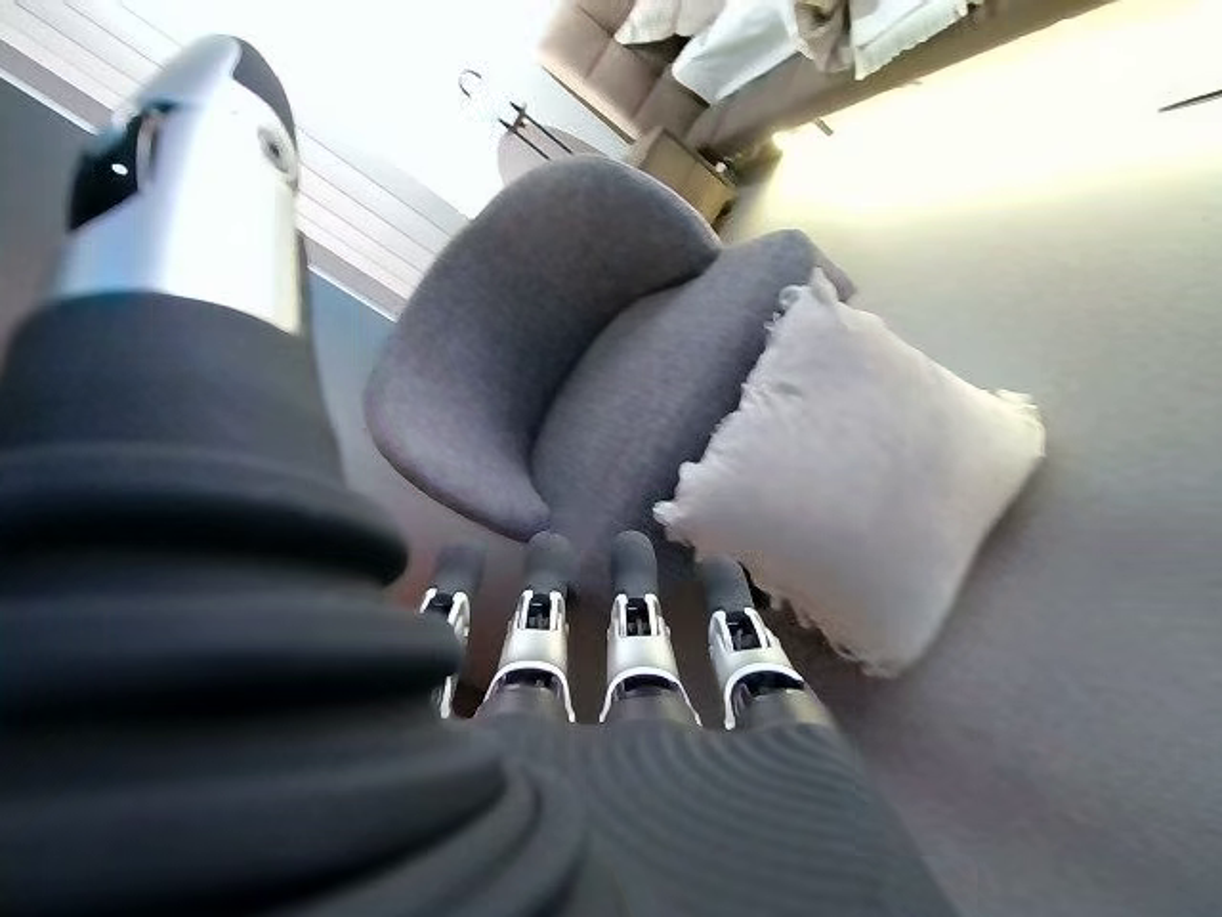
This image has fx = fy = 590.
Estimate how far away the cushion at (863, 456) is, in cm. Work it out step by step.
Physical size ~ 34.4 cm
Endpoints: (777, 596), (925, 357)
Apparent size = sqrt((925 - 777)**2 + (596 - 357)**2) = 281 px
Depth = focal length * physical size / apparent size = 590 * 34.4 / 281 = 72.2 cm
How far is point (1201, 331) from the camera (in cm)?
66.3
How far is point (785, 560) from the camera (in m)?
0.73
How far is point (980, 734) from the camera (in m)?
0.63
